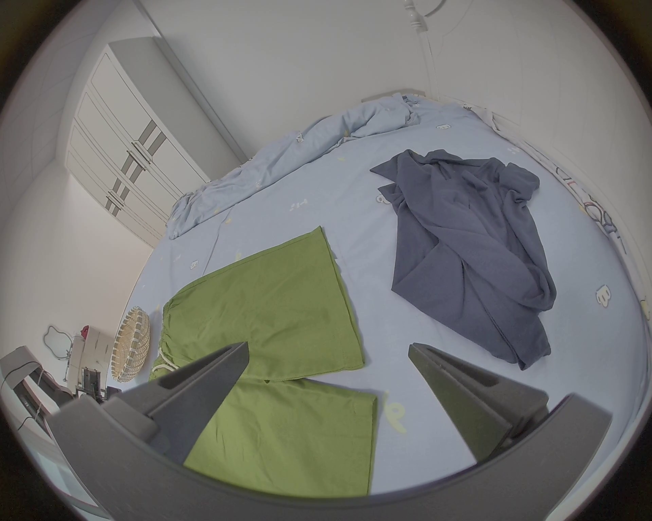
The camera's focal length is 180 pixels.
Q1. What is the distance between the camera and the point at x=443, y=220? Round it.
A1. I'd say 23 cm.

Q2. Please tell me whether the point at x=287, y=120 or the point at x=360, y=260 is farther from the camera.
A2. Looks like the point at x=287, y=120.

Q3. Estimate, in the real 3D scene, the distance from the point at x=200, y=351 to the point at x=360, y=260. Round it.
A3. I get 33 cm.

